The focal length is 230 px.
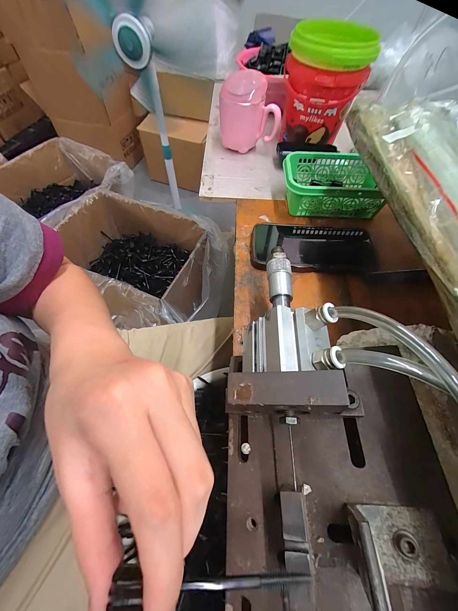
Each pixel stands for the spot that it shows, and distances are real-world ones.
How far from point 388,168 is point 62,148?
1312 mm

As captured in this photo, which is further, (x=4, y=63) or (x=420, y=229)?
(x=4, y=63)

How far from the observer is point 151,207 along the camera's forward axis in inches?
30.35

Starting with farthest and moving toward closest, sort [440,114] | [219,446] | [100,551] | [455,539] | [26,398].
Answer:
[219,446]
[440,114]
[26,398]
[455,539]
[100,551]

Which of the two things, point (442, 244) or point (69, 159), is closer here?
point (442, 244)

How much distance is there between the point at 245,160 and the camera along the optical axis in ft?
1.465

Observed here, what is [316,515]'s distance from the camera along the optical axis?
0.526 feet

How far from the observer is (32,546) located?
26.0 centimetres

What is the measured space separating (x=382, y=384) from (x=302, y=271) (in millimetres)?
165

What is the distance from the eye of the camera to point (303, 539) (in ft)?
0.442

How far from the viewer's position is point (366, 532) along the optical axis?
0.382 ft

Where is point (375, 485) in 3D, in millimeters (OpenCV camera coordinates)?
(100, 123, 160)

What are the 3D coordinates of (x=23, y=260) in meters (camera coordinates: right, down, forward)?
(-0.177, -0.038, 0.201)

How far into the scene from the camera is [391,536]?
14.3cm

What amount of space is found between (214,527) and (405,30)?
1.134 meters

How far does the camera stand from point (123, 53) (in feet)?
2.312

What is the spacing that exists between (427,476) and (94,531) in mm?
199

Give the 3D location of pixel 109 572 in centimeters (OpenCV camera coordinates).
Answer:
(-5.0, 11.1, 9.8)

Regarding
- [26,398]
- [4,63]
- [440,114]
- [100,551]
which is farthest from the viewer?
[4,63]

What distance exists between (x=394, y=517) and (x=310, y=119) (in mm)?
522

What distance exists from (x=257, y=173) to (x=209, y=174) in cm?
8.9

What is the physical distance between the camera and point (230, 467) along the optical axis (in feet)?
0.621

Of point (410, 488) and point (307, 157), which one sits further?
point (307, 157)
